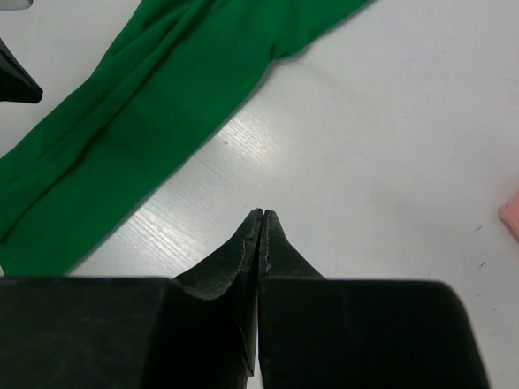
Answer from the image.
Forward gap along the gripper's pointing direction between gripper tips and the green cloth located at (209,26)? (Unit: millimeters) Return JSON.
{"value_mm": 274}

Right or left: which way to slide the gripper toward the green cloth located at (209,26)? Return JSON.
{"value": "left"}

